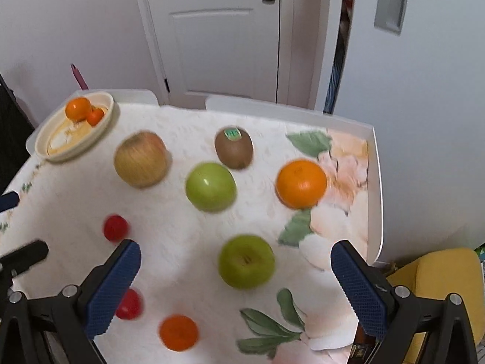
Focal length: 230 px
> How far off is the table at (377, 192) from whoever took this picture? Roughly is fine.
About 22 centimeters
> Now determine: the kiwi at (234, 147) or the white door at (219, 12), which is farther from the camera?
The white door
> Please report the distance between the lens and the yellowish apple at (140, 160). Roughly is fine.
About 24 centimeters
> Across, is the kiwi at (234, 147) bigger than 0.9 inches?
Yes
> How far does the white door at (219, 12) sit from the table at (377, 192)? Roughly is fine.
About 114 centimeters
